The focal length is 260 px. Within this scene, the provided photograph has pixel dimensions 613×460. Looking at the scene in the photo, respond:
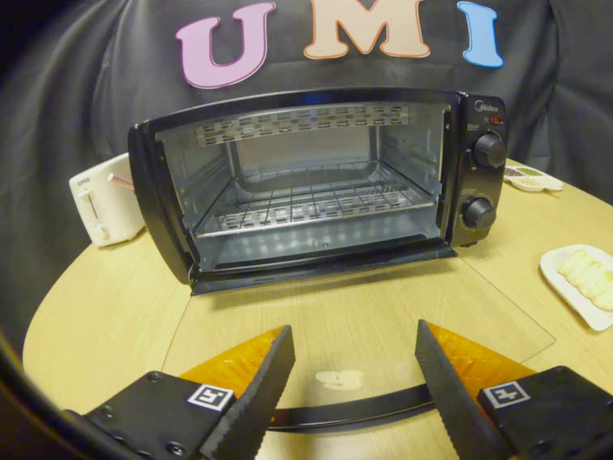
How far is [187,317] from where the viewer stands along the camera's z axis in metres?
0.24

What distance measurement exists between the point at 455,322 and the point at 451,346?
11.0 cm

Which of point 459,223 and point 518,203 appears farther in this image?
point 518,203

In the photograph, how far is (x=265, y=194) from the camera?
1.200 feet

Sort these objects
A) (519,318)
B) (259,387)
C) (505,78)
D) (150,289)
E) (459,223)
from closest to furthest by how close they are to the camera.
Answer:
(259,387) → (519,318) → (459,223) → (150,289) → (505,78)

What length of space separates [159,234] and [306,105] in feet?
0.55

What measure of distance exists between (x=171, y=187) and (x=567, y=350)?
1.225 feet

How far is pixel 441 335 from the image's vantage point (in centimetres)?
11.3

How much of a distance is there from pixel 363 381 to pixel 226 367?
0.11 m

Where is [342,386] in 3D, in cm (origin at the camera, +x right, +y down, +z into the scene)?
(1.9, 13.0, 16.0)

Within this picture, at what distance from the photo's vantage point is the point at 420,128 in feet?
0.77

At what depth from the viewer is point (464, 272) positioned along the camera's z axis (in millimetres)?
244

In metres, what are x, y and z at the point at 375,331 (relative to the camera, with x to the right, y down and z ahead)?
(0.054, 0.098, 0.202)

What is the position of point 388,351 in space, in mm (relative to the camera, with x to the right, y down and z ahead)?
(59, 110, 181)

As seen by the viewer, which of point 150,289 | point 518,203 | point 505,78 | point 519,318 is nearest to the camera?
point 519,318

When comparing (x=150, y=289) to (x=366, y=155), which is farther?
(x=366, y=155)

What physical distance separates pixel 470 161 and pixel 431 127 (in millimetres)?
54

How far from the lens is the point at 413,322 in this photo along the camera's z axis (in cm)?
20.0

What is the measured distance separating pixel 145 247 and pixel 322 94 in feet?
1.25

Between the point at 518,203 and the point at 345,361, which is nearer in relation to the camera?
the point at 345,361

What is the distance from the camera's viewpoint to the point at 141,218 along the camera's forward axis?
0.42 meters

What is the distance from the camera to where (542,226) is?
11.30 inches

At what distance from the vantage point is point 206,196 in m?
0.27
